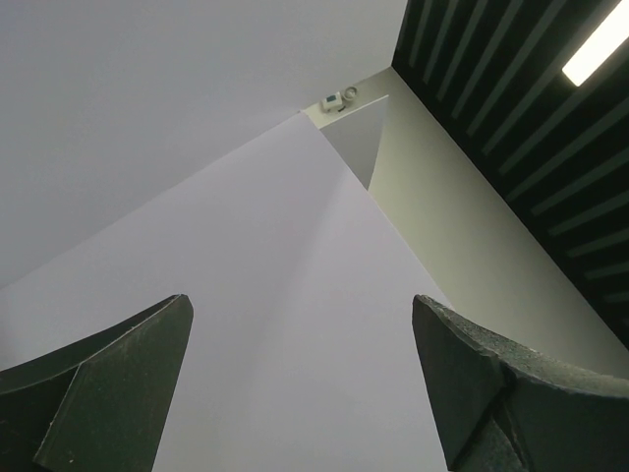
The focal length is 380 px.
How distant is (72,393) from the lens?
7.5 cm

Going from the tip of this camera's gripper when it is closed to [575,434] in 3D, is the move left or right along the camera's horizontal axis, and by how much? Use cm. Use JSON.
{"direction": "right", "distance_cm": 4.6}

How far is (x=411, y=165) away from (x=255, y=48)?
1.98m

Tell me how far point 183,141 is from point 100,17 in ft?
1.11

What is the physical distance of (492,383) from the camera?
81 mm

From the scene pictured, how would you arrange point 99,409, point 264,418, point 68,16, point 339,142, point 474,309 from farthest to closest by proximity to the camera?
point 474,309, point 339,142, point 264,418, point 68,16, point 99,409

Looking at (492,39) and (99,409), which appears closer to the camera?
(99,409)

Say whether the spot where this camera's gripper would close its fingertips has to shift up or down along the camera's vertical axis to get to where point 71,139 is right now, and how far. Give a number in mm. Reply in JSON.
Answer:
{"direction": "up", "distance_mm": 198}

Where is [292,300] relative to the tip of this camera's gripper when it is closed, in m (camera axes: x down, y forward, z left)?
(0.116, 0.731, 0.057)

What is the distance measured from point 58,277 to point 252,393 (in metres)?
0.55

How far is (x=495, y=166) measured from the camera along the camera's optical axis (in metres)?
2.38

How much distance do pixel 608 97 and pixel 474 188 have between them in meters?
0.98

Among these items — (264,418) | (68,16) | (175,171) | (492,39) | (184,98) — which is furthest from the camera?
(492,39)

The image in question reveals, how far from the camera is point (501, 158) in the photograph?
2.30m

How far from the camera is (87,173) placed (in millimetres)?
751

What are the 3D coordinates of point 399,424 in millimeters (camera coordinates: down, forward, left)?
(386, 794, -164)

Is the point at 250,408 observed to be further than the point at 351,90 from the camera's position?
No

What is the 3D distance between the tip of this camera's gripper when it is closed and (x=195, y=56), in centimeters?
65.0

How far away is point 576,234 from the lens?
2.06m

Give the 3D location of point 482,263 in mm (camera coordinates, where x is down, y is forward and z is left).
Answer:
(147, 2355, -995)

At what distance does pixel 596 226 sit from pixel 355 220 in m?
1.67

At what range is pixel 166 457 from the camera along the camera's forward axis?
0.81 meters

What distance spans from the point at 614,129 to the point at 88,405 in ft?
6.80

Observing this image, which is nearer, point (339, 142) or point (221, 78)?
point (221, 78)

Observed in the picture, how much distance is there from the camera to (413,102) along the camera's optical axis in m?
2.70

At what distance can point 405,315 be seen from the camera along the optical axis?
848 mm

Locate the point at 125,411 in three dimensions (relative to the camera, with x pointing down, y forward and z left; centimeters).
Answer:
(4.4, 9.6, 5.0)
